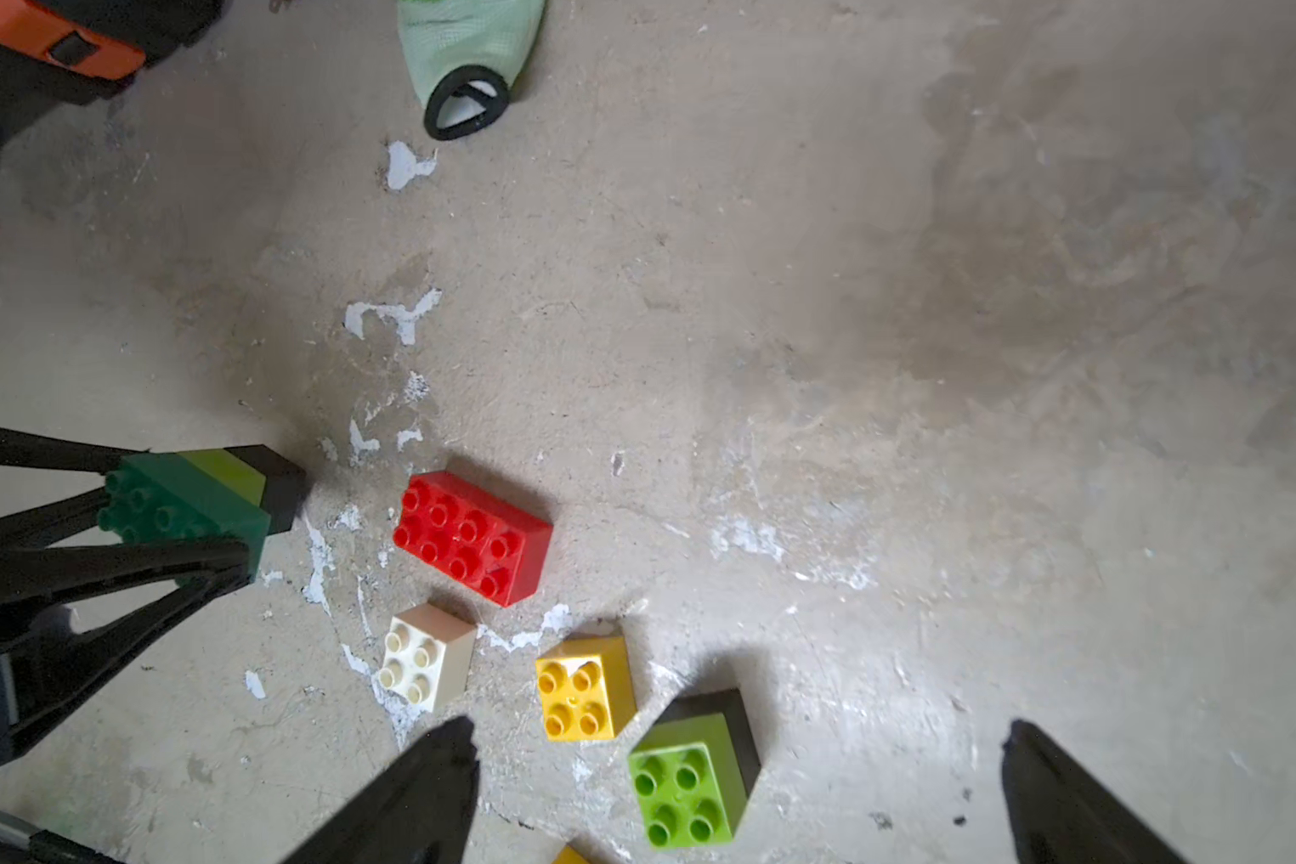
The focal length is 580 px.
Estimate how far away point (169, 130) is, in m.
0.320
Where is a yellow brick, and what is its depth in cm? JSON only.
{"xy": [586, 692], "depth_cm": 22.8}
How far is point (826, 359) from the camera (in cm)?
21.3
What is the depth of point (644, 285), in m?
0.235
